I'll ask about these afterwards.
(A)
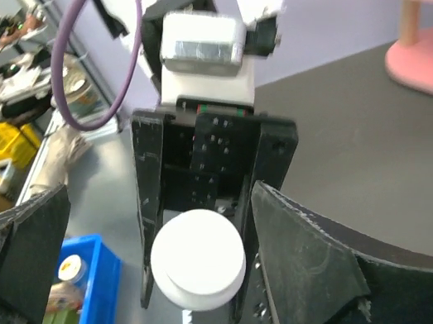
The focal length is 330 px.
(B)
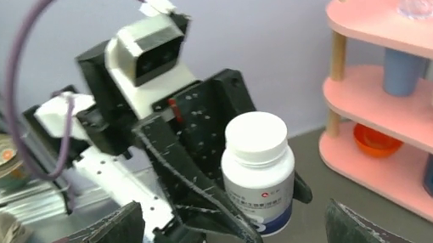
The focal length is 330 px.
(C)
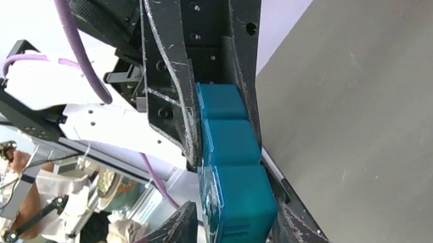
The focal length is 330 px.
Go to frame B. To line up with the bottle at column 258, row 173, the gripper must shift right.
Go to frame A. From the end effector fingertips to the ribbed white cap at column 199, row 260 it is thirty-six millimetres.
